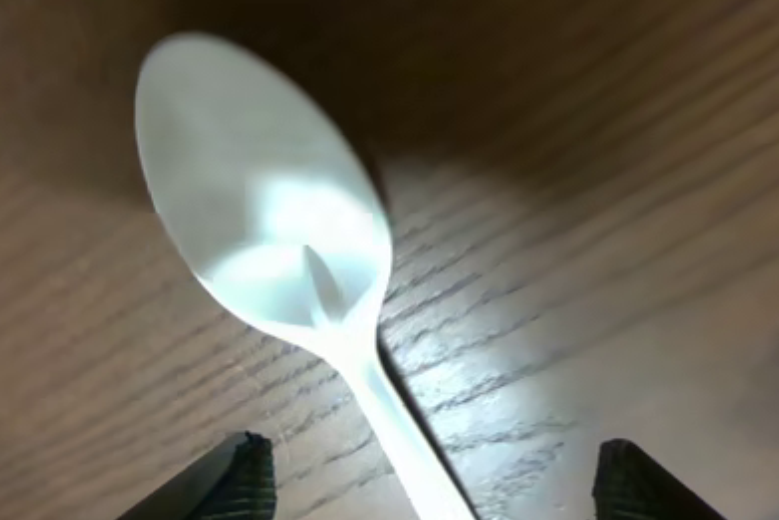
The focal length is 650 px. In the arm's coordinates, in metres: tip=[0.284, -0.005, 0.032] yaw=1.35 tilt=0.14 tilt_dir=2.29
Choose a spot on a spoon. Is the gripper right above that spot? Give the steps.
Spoon: at (265, 202)
Where the gripper would land: (412, 344)
Gap right in the picture ≈ -0.027 m
Gap up in the picture ≈ 0.035 m
Picture right, in the arm's axes = (cos(yaw), sin(yaw)) = (cos(1.35), sin(1.35)) = (0.219, 0.976)
Picture up, in the arm's axes = (-sin(yaw), cos(yaw)) = (-0.976, 0.219)
Move = gap right × picture right + gap up × picture up = -0.027 × (0.219, 0.976) + 0.035 × (-0.976, 0.219) = (-0.040, -0.019) m
Target = tip + move = (0.284, -0.005) + (-0.040, -0.019) = (0.244, -0.024) m
Length of the move = √((-0.040)² + (-0.019)²) = 0.044 m
Lined up (within 0.02 m)? 0.044 ≥ 0.02, so no
